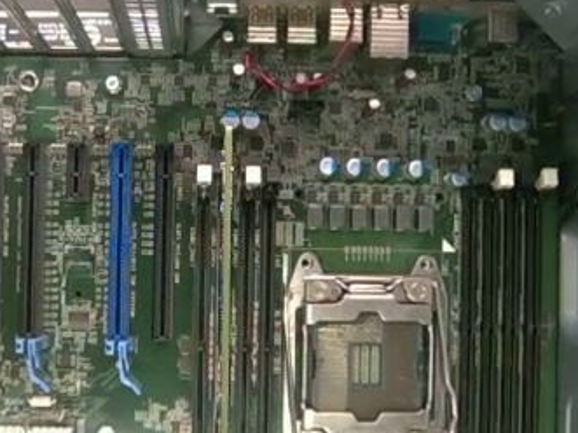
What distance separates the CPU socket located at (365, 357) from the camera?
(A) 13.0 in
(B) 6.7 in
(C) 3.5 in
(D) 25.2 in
A
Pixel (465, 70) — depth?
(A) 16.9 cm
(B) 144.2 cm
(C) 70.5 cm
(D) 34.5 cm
D
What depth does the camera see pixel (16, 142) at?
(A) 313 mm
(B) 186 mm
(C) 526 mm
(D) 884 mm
A
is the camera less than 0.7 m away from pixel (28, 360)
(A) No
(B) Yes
B
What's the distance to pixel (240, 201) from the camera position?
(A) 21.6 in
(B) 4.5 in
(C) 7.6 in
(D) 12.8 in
D
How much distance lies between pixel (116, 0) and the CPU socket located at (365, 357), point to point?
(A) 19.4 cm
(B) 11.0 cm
A
